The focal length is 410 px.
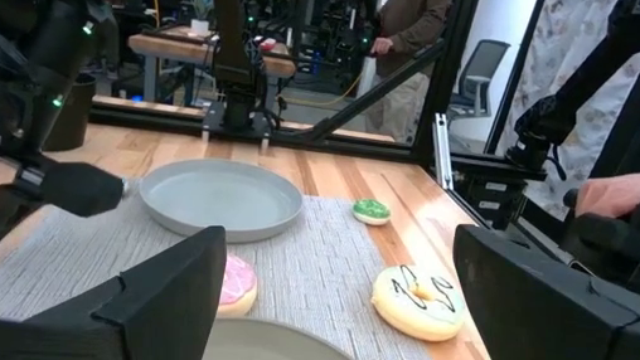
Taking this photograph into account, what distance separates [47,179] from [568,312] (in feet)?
1.03

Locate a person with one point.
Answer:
[411, 1]

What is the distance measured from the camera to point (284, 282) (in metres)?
0.39

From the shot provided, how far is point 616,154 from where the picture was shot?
1.98 meters

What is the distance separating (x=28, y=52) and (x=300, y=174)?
0.42m

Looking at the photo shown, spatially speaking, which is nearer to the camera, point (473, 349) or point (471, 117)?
point (473, 349)

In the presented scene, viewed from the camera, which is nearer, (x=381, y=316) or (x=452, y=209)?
(x=381, y=316)

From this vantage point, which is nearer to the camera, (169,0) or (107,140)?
(107,140)

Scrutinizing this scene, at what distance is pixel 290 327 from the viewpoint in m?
0.29

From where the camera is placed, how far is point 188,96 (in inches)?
93.85

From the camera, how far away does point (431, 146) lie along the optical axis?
804 mm

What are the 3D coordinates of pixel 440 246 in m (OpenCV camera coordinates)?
(0.149, 0.082, 0.515)

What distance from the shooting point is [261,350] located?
0.28m

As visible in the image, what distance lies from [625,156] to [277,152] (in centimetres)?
193.1

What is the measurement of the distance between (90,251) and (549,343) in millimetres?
396

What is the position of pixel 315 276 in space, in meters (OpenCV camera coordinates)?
(-0.005, 0.095, 0.404)

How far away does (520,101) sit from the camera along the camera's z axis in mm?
2723

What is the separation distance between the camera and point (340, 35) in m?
3.58
